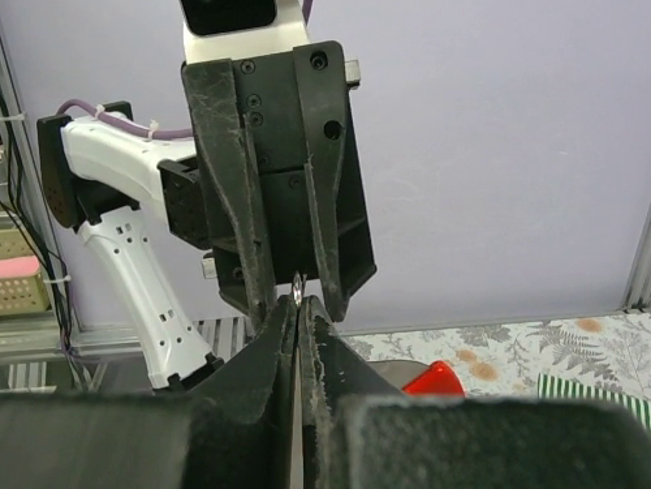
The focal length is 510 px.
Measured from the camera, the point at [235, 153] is 199 millimeters away.
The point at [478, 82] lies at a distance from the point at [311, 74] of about 622 millimeters.
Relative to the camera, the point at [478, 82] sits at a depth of 761 millimeters.
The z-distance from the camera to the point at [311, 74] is 210 millimeters.
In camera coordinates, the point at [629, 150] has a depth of 840 millimeters.
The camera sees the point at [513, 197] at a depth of 853 millimeters.
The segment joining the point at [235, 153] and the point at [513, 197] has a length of 741 millimeters.
